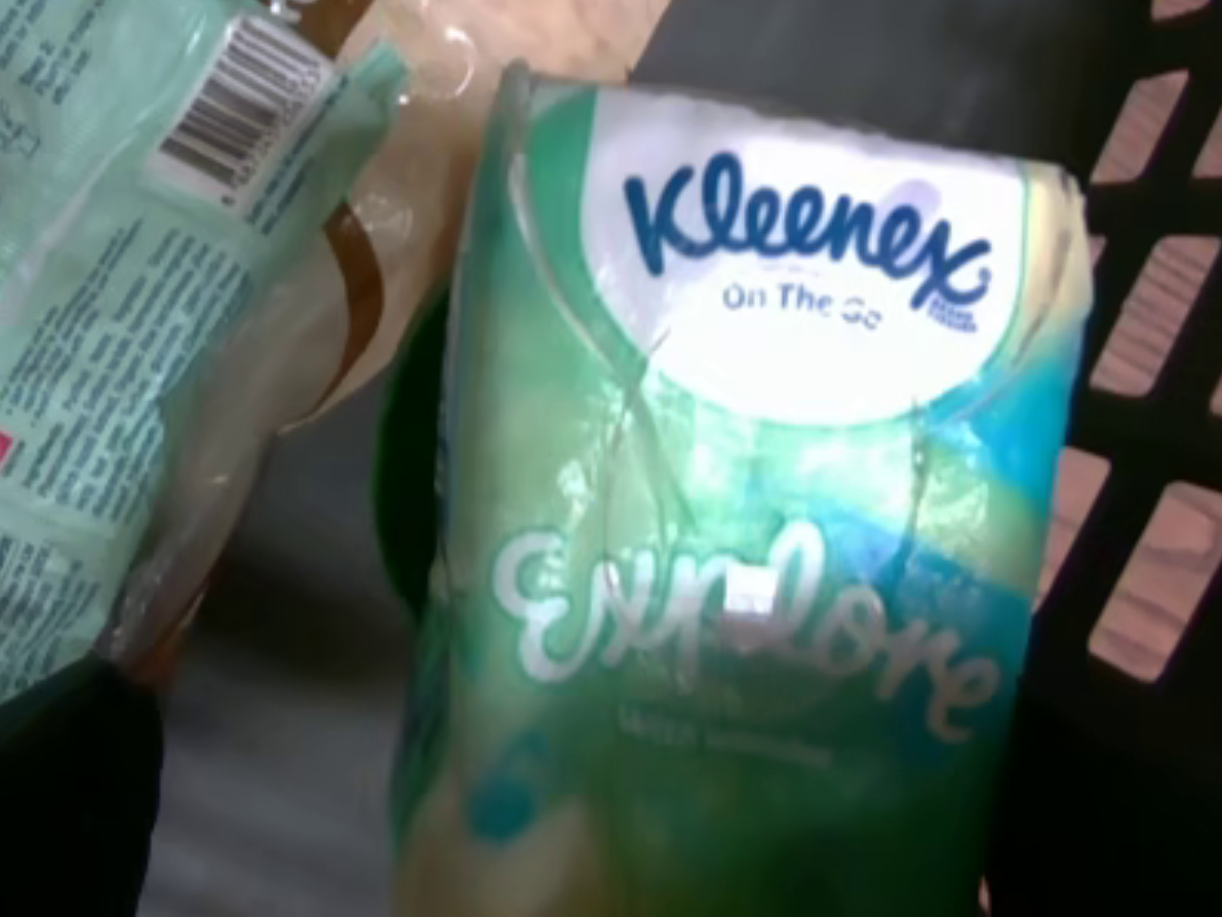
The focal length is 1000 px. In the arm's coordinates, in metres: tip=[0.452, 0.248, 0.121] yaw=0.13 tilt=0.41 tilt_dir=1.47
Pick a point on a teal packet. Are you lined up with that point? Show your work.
Teal packet: pixel (26, 149)
Going straight down, the gripper lands at: (540, 719)
Error right in the image: about -0.067 m
Error up in the image: about 0.060 m
Image right, in the arm's axes = (cos(yaw), sin(yaw)) = (cos(0.13), sin(0.13)) = (0.992, 0.130)
Image up, in the arm's axes = (-sin(yaw), cos(yaw)) = (-0.130, 0.992)
Move = error right * image right + error up * image up = -0.067 * (0.992, 0.130) + 0.060 * (-0.130, 0.992) = (-0.074, 0.051) m
Goal = tip + move = (0.452, 0.248) + (-0.074, 0.051) = (0.378, 0.299) m
Length of the move = sqrt((-0.074)^2 + 0.051^2) = 0.090 m
Lined up (within 0.02 m)? 0.090 >= 0.02, so no
